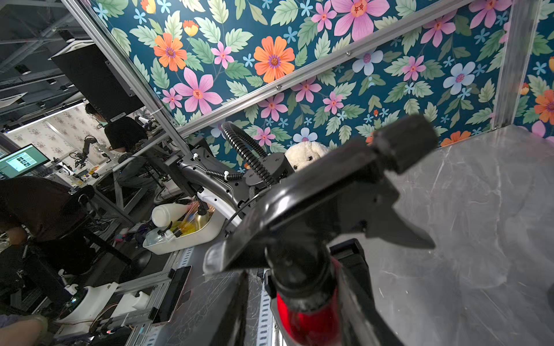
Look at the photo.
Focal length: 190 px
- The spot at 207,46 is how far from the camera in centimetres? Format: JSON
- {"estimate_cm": 53.3}
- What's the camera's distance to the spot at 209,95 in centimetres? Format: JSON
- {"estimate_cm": 60.1}
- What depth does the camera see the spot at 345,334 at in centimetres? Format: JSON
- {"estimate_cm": 6.1}
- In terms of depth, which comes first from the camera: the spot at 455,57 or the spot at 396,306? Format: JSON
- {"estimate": "spot at 396,306"}
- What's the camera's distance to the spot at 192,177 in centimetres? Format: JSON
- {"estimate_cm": 39.4}
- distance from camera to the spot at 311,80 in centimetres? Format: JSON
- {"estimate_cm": 58.3}
